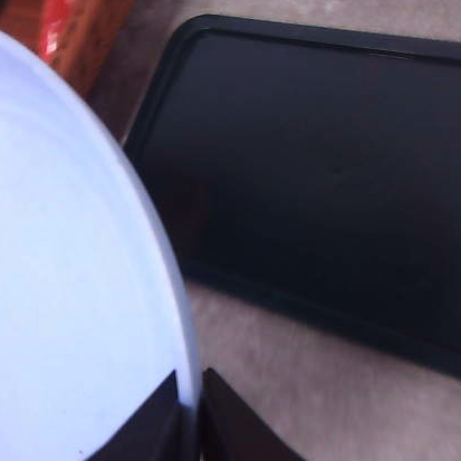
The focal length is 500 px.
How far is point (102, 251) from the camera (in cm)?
14.1
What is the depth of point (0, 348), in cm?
17.1
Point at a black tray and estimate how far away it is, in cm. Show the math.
Location: (336, 175)
Edge pixels: (326, 326), (358, 32)
Span in pixels = sqrt((358 - 326)**2 + (326 - 32)**2) = 296 px
Physical span ~ 16.8 cm
Distance = focal length * physical span / span in pixels = 500 * 16.8 / 296 = 28.4 cm
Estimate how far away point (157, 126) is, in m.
0.327
